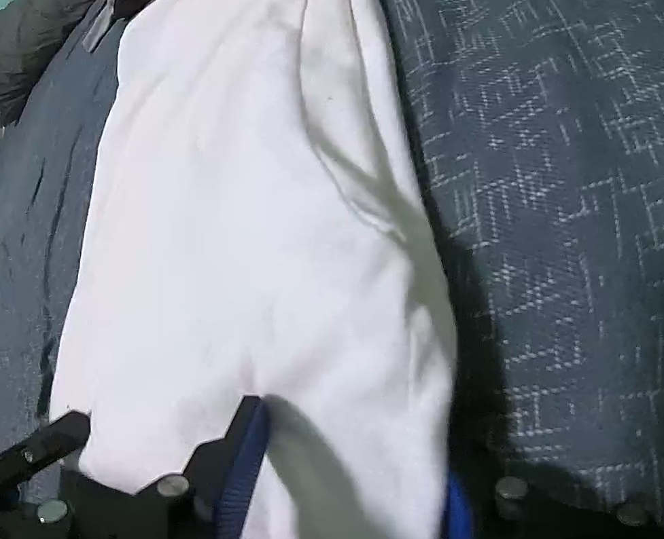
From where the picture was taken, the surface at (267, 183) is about 144mm away.
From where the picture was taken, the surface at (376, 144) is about 132mm away.
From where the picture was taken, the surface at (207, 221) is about 166mm away.
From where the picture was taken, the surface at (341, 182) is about 125mm away.
